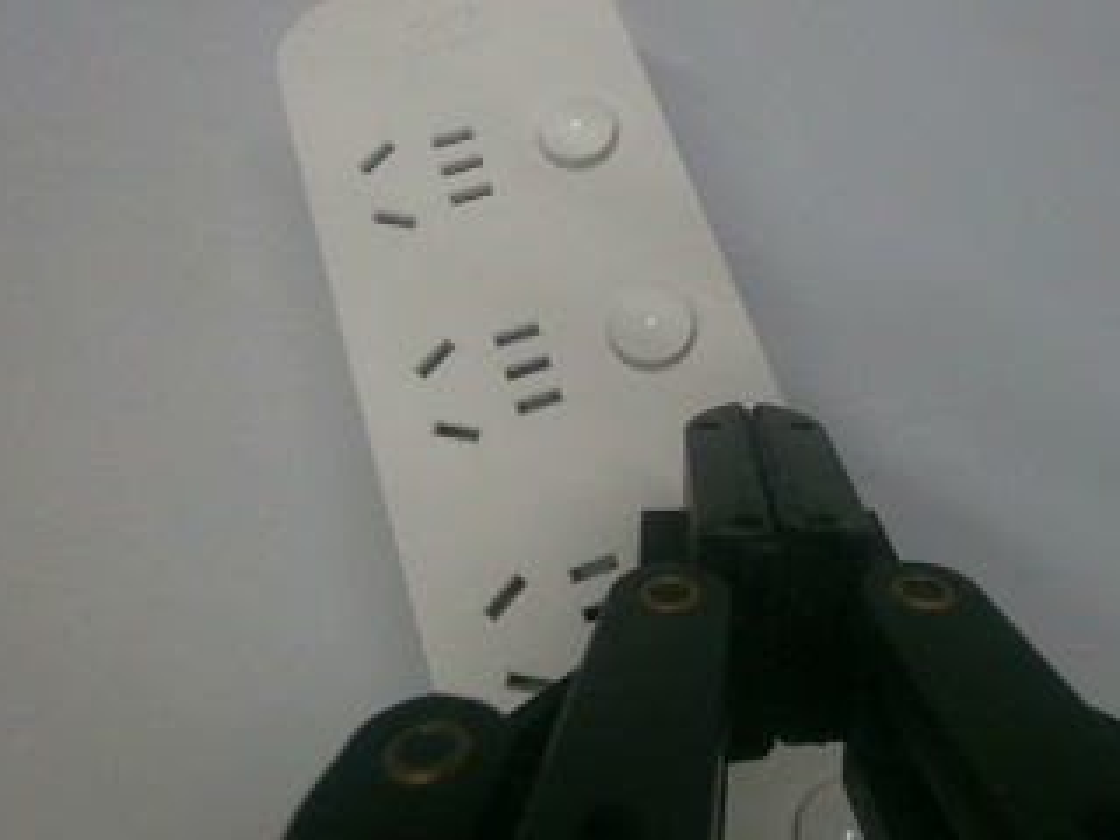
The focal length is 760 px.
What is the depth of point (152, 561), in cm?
14.7
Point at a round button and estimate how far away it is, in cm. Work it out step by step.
Pixel: (652, 327)
Opposite edges: (607, 329), (694, 329)
Span in pixels = 694 - 607 = 87 px
True span ~ 1.5 cm
Distance = focal length * true span / span in pixels = 760 * 1.5 / 87 = 13.1 cm
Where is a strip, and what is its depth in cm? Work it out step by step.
Pixel: (484, 278)
Opposite edges: (351, 372), (726, 272)
Span in pixels = sqrt((726 - 351)**2 + (372 - 272)**2) = 388 px
True span ~ 6.6 cm
Distance = focal length * true span / span in pixels = 760 * 6.6 / 388 = 12.9 cm
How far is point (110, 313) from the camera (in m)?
0.161
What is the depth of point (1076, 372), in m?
0.164
